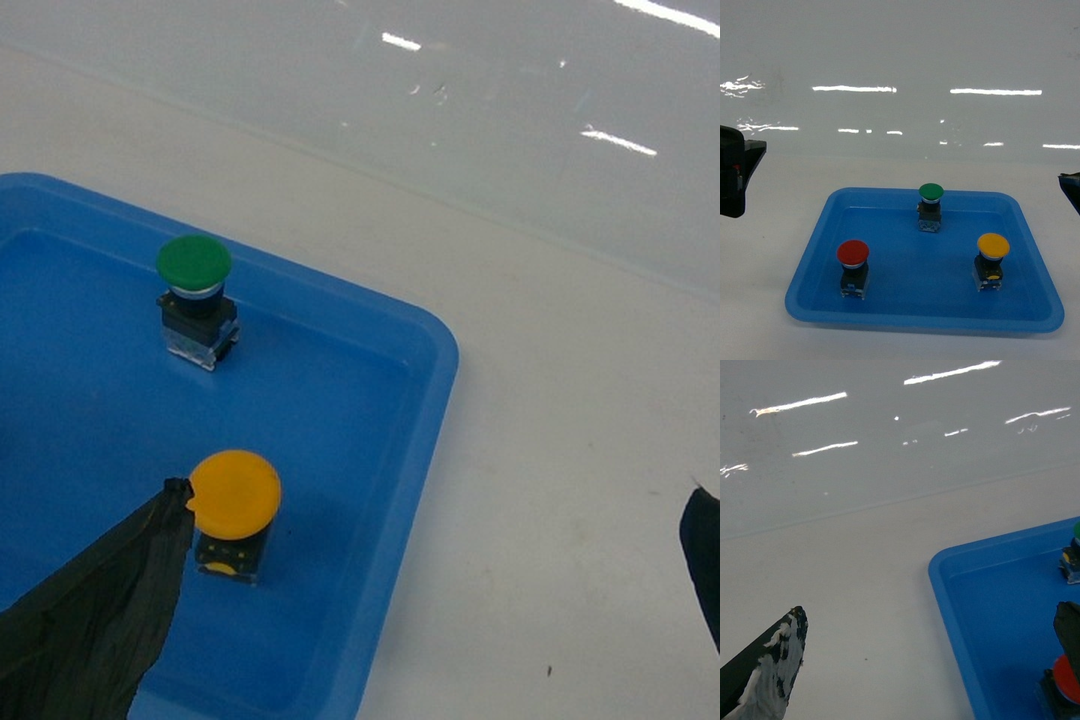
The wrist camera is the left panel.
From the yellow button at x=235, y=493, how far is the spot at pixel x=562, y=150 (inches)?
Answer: 15.1in
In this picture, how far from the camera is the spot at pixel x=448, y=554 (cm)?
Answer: 31.7cm
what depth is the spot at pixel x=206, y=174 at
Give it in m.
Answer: 0.475m
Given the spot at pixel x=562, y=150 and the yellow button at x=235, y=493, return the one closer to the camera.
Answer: the yellow button at x=235, y=493
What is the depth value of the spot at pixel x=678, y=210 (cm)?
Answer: 47.2cm
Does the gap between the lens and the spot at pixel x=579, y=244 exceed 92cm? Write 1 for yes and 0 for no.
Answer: 0
